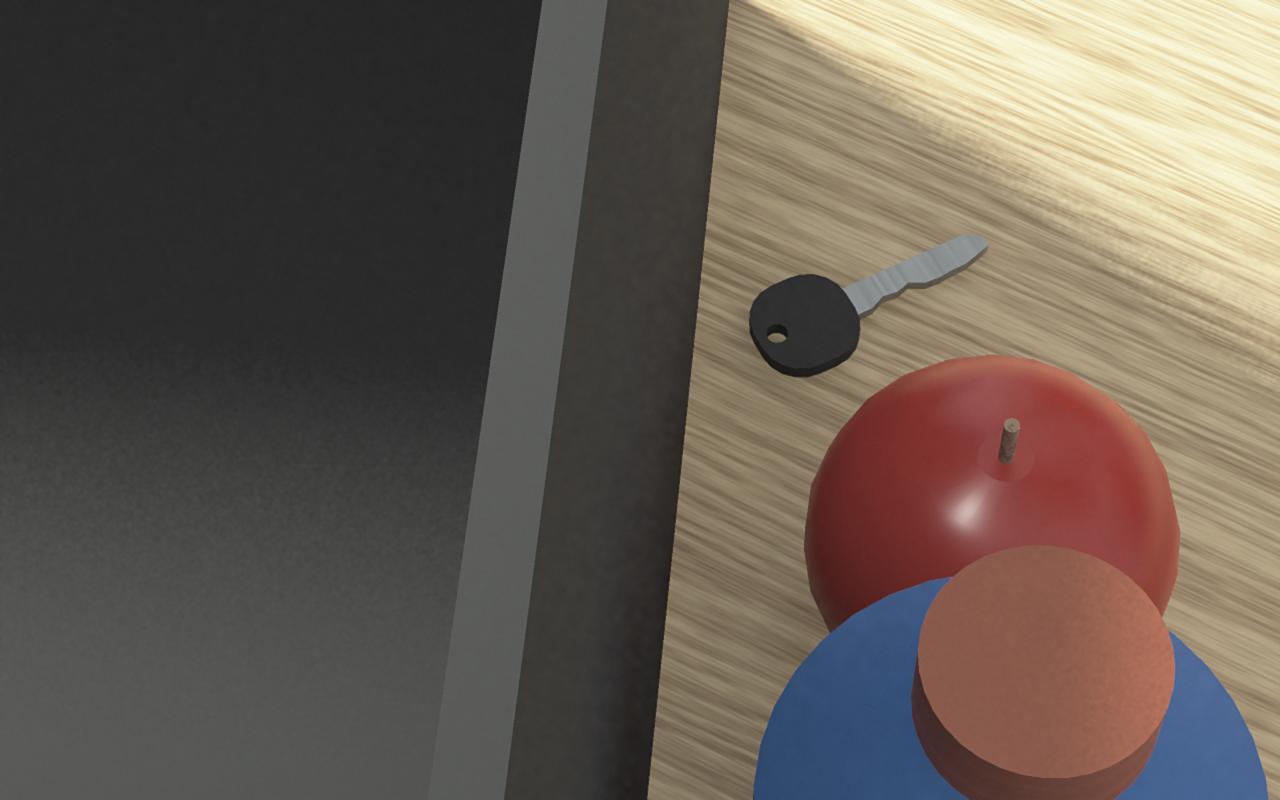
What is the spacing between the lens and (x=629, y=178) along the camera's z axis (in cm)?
33.9

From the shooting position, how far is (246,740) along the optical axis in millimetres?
487

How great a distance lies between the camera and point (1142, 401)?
0.52 meters

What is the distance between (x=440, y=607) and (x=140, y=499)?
0.192 ft

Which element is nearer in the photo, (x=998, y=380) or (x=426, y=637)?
(x=998, y=380)

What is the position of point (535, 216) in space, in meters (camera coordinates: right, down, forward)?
(-0.010, -0.018, 0.278)

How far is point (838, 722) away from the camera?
14.34 inches

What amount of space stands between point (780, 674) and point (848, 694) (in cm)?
12.9

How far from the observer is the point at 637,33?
335 mm

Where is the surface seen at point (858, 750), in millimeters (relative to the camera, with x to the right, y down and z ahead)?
(27, 44, 358)

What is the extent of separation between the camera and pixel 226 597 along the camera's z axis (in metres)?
0.50

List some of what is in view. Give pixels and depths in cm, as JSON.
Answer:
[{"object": "key", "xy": [838, 311], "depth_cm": 52.7}]

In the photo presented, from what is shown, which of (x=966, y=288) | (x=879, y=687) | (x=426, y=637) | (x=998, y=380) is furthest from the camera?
(x=966, y=288)

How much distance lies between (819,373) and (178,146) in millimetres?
131

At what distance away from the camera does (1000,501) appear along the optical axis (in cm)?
44.7

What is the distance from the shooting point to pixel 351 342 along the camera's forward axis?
526 millimetres

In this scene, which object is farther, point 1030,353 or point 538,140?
point 1030,353

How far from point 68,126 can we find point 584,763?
0.26 meters
